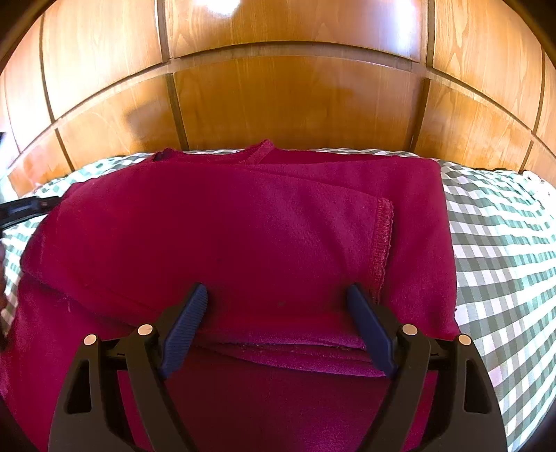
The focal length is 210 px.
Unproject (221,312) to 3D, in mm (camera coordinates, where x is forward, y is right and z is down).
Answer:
(104, -29, 43)

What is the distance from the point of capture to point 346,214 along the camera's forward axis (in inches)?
4.81

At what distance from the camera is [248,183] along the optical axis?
135 mm

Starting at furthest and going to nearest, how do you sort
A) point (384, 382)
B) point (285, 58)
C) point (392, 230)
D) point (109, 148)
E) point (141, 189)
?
point (109, 148)
point (285, 58)
point (141, 189)
point (392, 230)
point (384, 382)

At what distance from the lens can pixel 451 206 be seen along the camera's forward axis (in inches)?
6.82

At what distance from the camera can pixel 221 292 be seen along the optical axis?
110 mm

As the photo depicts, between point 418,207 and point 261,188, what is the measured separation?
10.9cm

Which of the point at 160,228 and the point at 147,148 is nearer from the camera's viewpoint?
the point at 160,228

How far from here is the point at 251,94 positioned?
0.866 feet

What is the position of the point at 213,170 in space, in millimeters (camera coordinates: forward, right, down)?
(144, -46, -43)

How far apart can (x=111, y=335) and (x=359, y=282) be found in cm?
15.6

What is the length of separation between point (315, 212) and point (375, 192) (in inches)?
1.89

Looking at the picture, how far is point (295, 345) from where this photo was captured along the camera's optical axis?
9.3 centimetres

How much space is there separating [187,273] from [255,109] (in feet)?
0.869

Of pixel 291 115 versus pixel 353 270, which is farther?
pixel 291 115

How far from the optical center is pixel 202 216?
0.130 metres

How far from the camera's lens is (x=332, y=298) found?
0.105 meters

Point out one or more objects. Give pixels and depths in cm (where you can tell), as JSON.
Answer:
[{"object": "stitched cuff", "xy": [384, 236], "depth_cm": 11.7}, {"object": "green-and-white checked cloth", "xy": [504, 243]}, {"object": "dark red garment", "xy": [243, 226], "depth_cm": 12.6}, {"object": "wooden panelled wall", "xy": [295, 97], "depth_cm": 26.4}]
